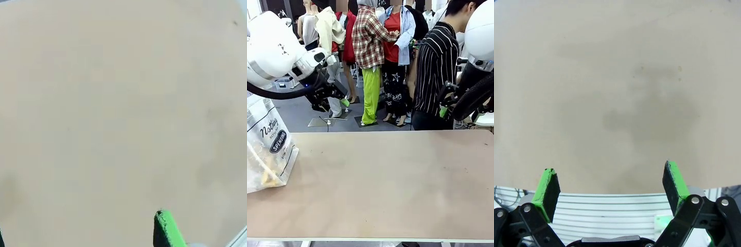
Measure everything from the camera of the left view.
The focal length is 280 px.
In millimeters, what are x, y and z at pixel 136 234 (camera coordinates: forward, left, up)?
(434, -24, -181)

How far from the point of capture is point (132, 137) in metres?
0.45

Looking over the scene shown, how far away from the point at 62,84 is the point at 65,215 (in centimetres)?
19.3

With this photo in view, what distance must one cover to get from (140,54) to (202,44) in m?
0.17

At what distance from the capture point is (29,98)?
37.4 centimetres

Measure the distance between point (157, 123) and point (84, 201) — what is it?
0.596ft

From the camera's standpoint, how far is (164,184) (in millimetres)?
472

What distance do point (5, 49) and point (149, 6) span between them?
0.29 m

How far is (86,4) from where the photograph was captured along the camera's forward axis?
0.44 meters

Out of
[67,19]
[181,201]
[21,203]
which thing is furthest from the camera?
[181,201]

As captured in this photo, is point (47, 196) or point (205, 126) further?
point (205, 126)

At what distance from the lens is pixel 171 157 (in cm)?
48.8

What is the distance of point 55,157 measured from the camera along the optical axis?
0.38m

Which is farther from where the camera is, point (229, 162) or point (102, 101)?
point (229, 162)

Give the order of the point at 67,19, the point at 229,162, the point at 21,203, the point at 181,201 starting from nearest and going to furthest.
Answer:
the point at 21,203 → the point at 67,19 → the point at 181,201 → the point at 229,162

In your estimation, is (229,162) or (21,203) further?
(229,162)

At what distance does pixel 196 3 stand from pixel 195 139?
1.011ft

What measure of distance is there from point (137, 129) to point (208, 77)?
0.704ft

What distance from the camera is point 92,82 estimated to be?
427 millimetres

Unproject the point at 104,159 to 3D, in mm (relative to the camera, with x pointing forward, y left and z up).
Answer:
(420, 29, -55)

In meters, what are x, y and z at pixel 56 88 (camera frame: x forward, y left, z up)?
(0.396, 0.096, 0.051)

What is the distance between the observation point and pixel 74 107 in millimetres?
407

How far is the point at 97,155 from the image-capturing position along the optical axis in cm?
41.5
